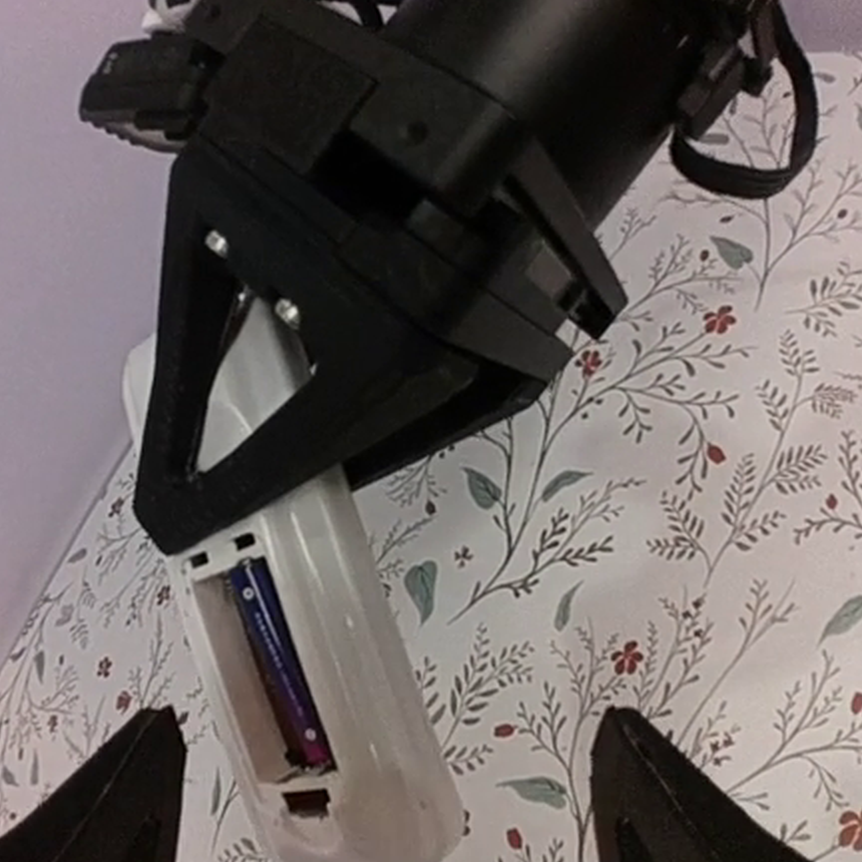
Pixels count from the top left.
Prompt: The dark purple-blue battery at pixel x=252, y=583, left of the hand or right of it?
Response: left

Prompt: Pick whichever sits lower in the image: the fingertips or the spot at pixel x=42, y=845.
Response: the spot at pixel x=42, y=845

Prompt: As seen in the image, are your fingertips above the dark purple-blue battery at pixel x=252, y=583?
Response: no

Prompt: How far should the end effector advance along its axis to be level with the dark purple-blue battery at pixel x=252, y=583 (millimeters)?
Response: 41

